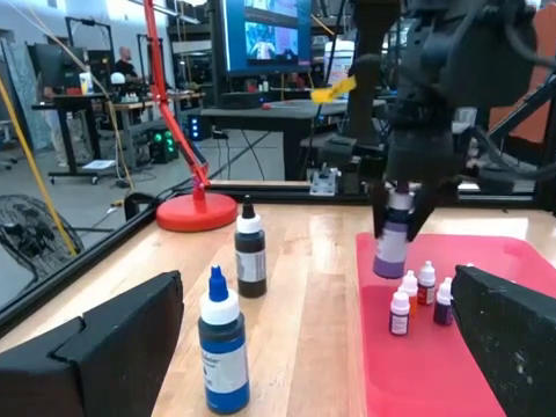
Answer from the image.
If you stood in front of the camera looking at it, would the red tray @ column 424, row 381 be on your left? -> yes
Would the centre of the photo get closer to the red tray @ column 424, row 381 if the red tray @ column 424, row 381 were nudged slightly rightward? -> no
